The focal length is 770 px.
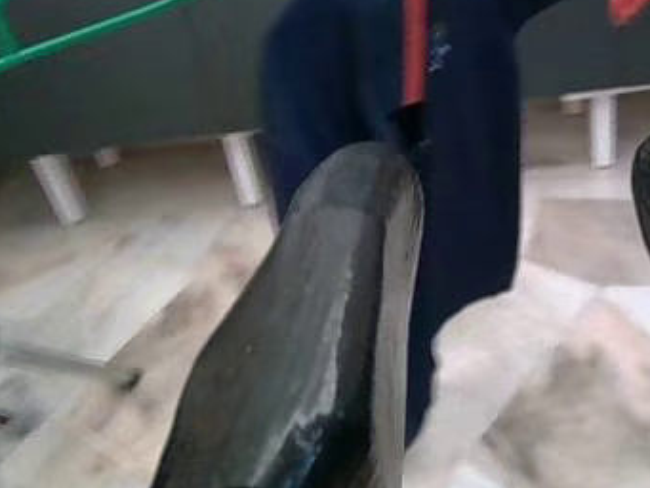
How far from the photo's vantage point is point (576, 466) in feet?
3.184

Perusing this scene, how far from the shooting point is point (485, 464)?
100.5 centimetres

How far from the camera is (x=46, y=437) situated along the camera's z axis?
4.055 ft

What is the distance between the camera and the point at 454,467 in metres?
1.014

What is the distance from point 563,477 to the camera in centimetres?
96.1

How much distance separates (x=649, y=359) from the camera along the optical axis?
1.078 meters

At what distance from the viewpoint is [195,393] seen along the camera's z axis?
0.094 metres

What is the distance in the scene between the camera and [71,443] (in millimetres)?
1217

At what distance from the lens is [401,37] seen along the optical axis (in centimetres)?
59.6
